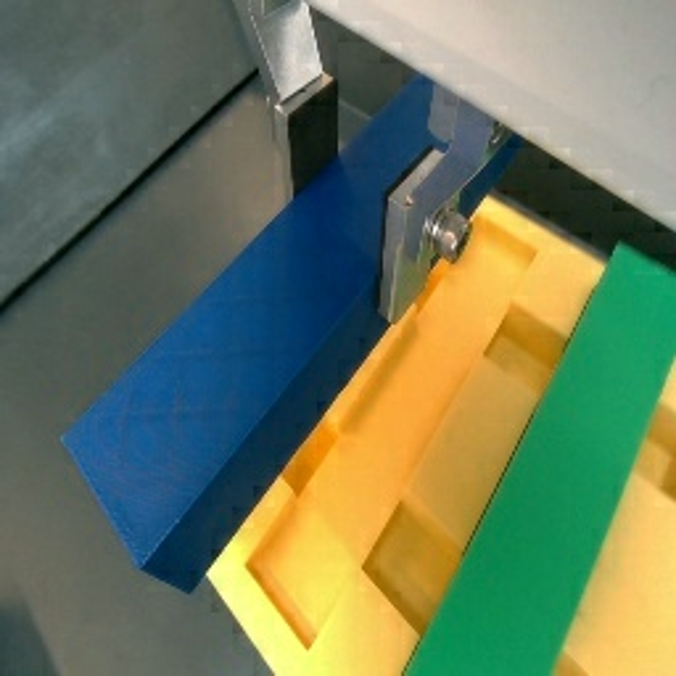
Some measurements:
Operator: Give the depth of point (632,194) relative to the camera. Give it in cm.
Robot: 6.0
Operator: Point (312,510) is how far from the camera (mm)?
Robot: 200
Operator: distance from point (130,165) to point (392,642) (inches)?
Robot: 14.4
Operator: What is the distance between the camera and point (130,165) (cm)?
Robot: 37.9
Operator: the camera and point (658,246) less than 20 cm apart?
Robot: no
